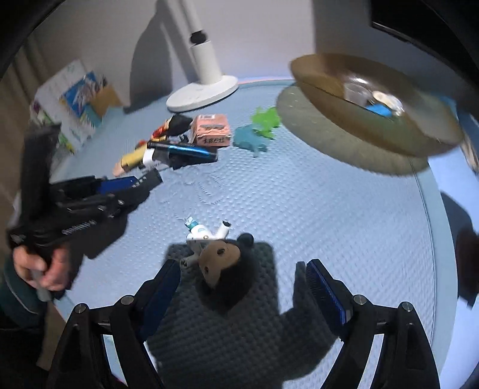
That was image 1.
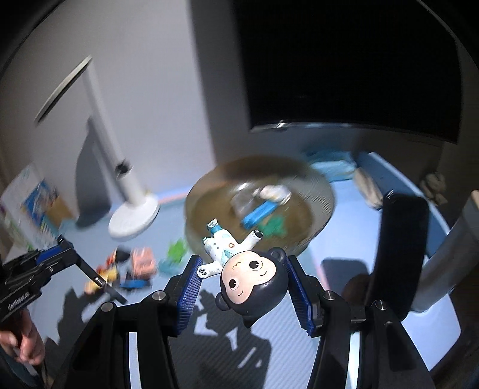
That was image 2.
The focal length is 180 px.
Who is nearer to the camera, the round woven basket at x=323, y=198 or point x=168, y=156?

the round woven basket at x=323, y=198

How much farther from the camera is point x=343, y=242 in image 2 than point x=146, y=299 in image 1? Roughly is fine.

0.24 metres

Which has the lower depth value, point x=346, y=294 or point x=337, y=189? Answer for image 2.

point x=346, y=294

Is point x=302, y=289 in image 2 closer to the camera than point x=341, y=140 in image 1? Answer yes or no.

yes

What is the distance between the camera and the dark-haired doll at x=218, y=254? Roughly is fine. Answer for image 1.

0.12 metres

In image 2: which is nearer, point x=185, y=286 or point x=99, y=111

point x=185, y=286

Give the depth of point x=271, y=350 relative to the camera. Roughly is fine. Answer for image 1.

0.11 metres

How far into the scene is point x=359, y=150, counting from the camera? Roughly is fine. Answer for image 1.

0.18 metres

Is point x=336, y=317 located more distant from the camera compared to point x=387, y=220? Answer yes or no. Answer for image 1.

no

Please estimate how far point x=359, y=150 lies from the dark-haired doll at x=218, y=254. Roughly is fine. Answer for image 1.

0.19 metres

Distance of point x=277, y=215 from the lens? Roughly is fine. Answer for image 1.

0.16 metres

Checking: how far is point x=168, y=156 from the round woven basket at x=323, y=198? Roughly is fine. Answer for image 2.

0.39 metres

